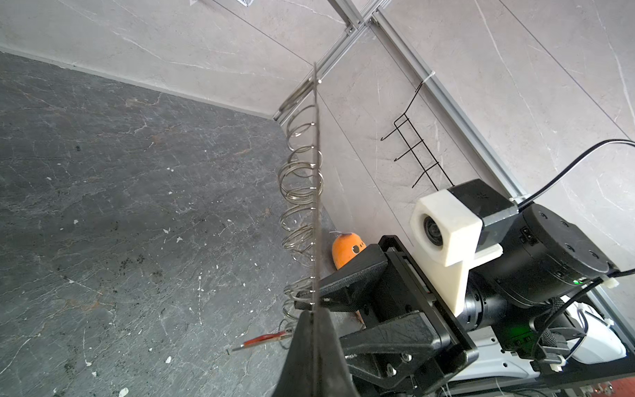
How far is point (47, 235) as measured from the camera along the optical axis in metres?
0.296

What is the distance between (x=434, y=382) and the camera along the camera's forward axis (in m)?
0.168

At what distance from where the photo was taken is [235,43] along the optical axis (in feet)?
1.932

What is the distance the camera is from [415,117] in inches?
27.77

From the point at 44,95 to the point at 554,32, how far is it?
1.024 meters

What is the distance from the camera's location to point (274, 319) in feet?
1.543

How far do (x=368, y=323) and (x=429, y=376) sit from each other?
0.056 metres

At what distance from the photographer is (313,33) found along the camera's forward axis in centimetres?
69.6

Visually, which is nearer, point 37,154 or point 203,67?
point 37,154

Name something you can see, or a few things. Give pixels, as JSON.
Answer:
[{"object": "red key", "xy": [264, 339]}]

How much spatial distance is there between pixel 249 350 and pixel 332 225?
1.522ft

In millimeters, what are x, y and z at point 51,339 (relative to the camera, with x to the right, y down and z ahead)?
(-294, 145, 261)

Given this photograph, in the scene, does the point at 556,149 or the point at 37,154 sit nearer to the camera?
the point at 37,154

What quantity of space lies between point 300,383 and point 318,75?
35.53 inches

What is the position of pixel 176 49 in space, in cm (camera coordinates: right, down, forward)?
(-32.3, -32.0, 52.3)

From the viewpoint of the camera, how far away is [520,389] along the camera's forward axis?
60.9 cm

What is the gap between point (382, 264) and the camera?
0.189m

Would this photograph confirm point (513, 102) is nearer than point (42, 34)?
No
